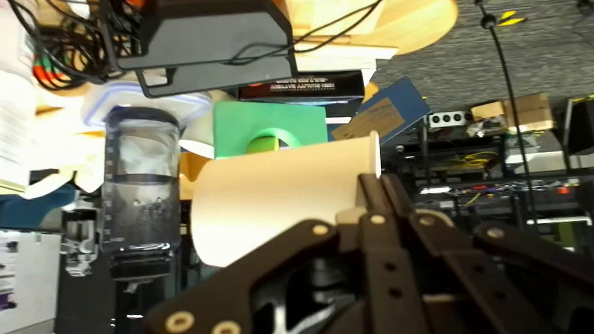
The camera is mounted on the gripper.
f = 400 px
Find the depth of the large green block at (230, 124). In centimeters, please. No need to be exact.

around 54 cm

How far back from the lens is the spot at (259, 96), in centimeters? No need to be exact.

around 53 cm

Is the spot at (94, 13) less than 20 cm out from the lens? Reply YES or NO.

NO

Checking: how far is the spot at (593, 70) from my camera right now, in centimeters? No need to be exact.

around 291 cm

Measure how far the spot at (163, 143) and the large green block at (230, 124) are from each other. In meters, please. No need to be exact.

around 0.09 m

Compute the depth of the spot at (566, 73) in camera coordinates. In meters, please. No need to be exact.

around 2.95 m

